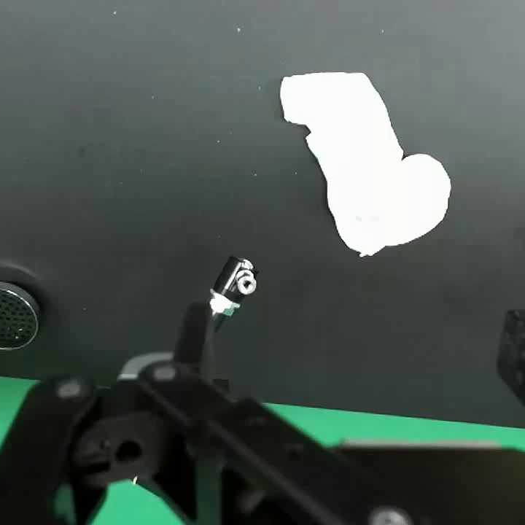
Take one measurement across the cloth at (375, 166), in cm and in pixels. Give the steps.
Physical size ≈ 22.2 cm
Endpoints: (332, 72), (410, 241)
Size in pixels = √((410 − 332)² + (241 − 72)²) = 186 px
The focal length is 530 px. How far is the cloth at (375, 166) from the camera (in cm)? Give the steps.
Distance = focal length × physical size / size in pixels = 530 × 22.2 / 186 = 63.3 cm
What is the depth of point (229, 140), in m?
0.586
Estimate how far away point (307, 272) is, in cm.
67.0
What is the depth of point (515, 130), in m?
0.593
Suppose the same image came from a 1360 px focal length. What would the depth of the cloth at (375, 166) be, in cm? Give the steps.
Distance = focal length × physical size / size in pixels = 1360 × 22.2 / 186 = 162.3 cm
